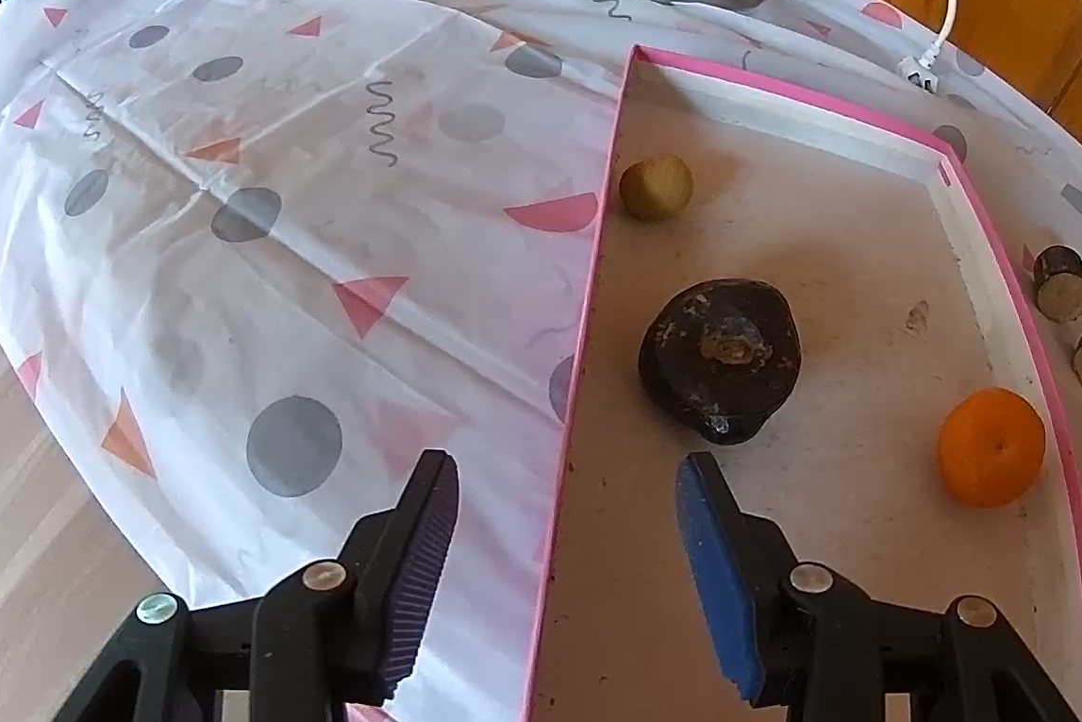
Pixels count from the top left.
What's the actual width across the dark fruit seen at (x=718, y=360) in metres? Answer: 0.044
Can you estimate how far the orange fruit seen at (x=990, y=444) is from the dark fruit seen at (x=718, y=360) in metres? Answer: 0.100
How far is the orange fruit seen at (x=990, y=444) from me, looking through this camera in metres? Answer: 0.147
